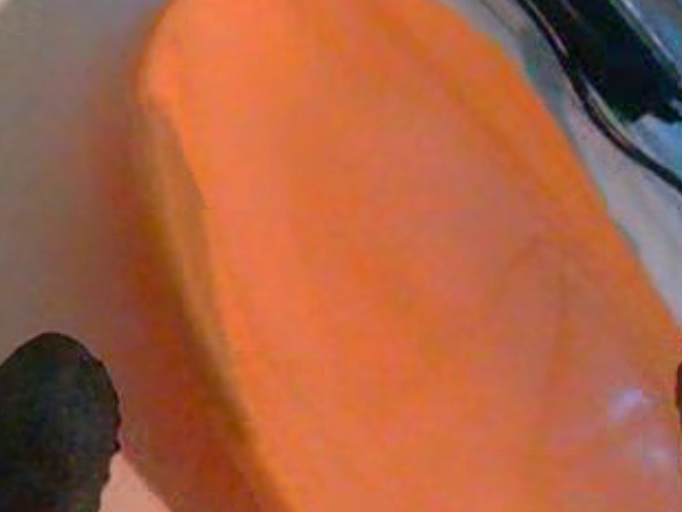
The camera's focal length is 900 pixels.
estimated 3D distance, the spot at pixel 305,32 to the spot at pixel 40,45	6.8 centimetres
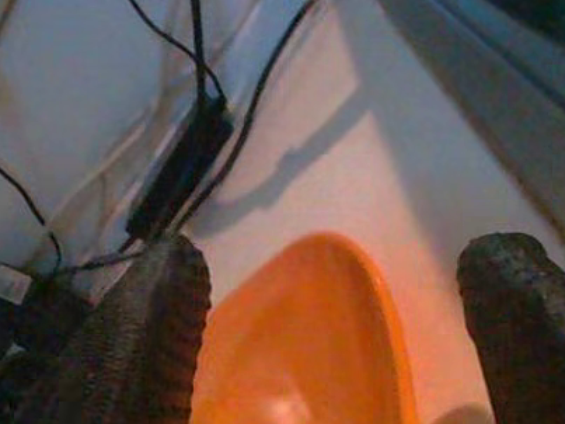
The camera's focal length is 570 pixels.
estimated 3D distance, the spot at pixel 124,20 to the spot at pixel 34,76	8.8 centimetres
